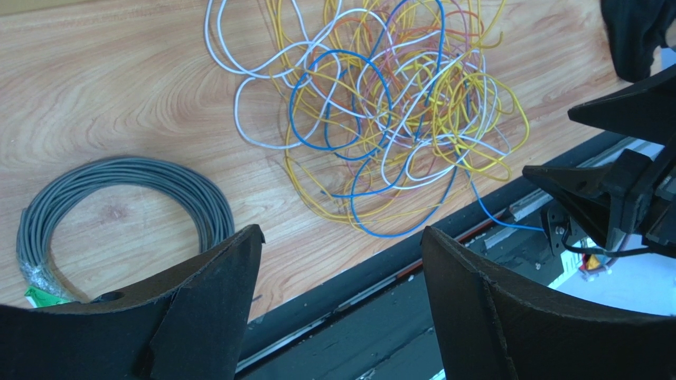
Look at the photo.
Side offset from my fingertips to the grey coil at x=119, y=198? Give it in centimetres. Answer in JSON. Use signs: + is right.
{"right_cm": -14.5}
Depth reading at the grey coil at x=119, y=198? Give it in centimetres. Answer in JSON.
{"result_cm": 22.1}
